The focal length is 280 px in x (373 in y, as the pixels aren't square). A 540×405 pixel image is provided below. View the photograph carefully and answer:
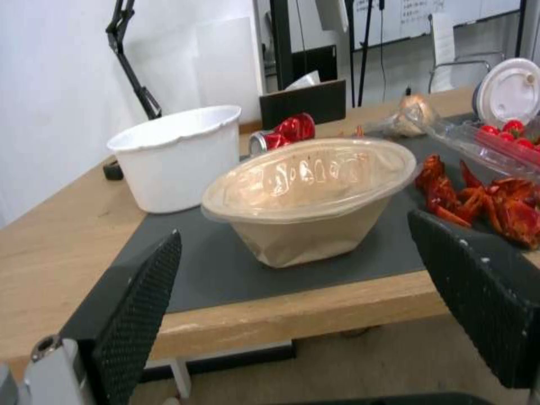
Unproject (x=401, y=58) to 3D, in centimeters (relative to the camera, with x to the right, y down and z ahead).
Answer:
(130.0, -107.8, 266.9)

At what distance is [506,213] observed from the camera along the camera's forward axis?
0.250m

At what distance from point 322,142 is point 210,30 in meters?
0.536

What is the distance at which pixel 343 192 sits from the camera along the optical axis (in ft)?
1.032

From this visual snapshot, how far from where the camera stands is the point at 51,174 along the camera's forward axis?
86.3 centimetres

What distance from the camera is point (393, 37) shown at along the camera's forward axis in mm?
2419

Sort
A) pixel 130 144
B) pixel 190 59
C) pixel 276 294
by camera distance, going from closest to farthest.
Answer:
pixel 276 294, pixel 130 144, pixel 190 59

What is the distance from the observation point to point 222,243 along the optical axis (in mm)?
343

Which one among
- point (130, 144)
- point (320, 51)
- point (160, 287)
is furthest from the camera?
point (320, 51)

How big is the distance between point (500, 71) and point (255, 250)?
1.578 feet

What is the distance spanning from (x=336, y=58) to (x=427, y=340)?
2.141 meters

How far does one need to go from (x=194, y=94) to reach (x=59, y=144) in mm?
438

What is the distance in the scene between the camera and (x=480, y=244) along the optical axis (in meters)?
0.085

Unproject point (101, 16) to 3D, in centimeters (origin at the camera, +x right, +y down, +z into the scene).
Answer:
(-45.6, -38.4, 73.6)

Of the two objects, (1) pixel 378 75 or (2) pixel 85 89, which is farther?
(1) pixel 378 75

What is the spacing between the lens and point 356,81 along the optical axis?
8.744ft

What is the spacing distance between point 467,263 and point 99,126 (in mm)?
956

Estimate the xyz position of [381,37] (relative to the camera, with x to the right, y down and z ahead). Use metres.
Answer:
(0.994, -1.113, 2.422)

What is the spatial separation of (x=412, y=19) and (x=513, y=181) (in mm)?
2616

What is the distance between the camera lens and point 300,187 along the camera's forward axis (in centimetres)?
32.9

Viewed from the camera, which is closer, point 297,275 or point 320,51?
point 297,275

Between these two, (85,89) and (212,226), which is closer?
(212,226)

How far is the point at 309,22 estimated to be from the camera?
258.6 cm
